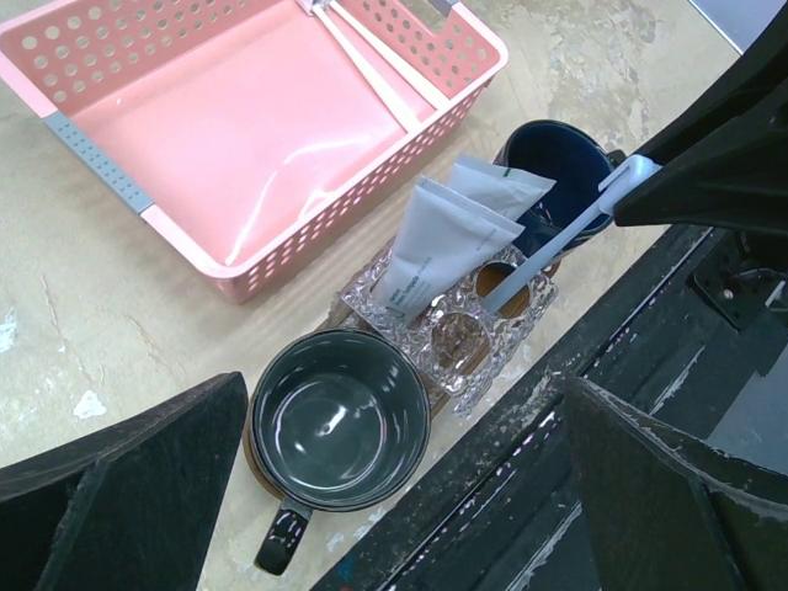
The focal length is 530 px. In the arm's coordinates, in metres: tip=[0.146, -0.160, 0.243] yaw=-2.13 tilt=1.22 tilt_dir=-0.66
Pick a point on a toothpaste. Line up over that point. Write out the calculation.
Toothpaste: pixel (453, 233)
Spot straight below the gripper: (332, 450)
Error right in the image ≈ 0.034 m
Error up in the image ≈ 0.083 m
Image right, in the arm's axes = (cos(yaw), sin(yaw)) = (cos(-2.13), sin(-2.13)) = (-0.531, -0.848)
Image up, in the arm's axes = (-sin(yaw), cos(yaw)) = (0.848, -0.531)
Move = error right × image right + error up × image up = 0.034 × (-0.531, -0.848) + 0.083 × (0.848, -0.531) = (0.052, -0.073) m
Target = tip + move = (0.146, -0.160) + (0.052, -0.073) = (0.198, -0.233) m
Distance to move = √(0.052² + (-0.073)²) = 0.090 m
Lined up before moving (within 0.02 m)? 0.090 ≥ 0.02, so no
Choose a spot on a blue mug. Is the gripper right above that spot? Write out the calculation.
Blue mug: pixel (550, 148)
Spot straight below the gripper: (332, 450)
Error right in the image ≈ 0.138 m
Error up in the image ≈ 0.211 m
Image right, in the arm's axes = (cos(yaw), sin(yaw)) = (cos(-2.13), sin(-2.13)) = (-0.531, -0.848)
Image up, in the arm's axes = (-sin(yaw), cos(yaw)) = (0.848, -0.531)
Move = error right × image right + error up × image up = 0.138 × (-0.531, -0.848) + 0.211 × (0.848, -0.531) = (0.106, -0.229) m
Target = tip + move = (0.146, -0.160) + (0.106, -0.229) = (0.252, -0.389) m
Distance to move = √(0.106² + (-0.229)²) = 0.252 m
Lined up (within 0.02 m)? 0.252 ≥ 0.02, so no
